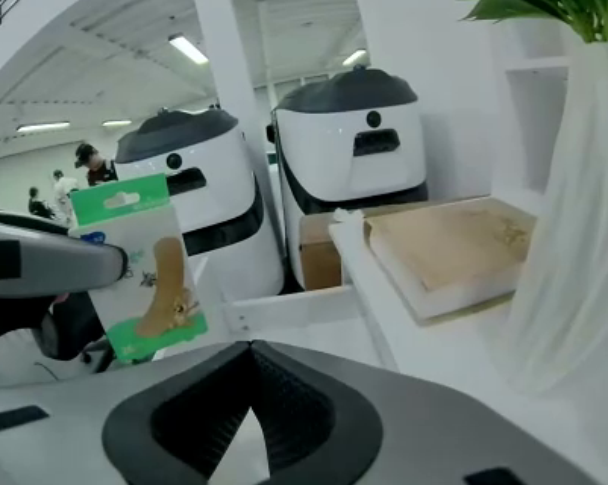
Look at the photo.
Please report the distance between the lens and the drawer at (x=297, y=308). Give it in inches. Just the number.
17.4
How far away does the packet at (x=140, y=272) sit from the point where this was shot? Give it in inches. Just the number.
4.9
Find the difference in distance from the camera, pixel (x=134, y=64) versus pixel (x=385, y=328). Give it in inches. Just the number.
77.3
how far away is pixel (x=310, y=212) from the camera in this shot
Give it in inches. Just the number.
32.7
the camera and pixel (x=141, y=79) more than 70 inches apart?
yes
From the camera, how far is pixel (x=132, y=62)? Give it in inches. Just the number.
83.3
which one is more distant pixel (x=87, y=84) or pixel (x=340, y=178)
pixel (x=87, y=84)
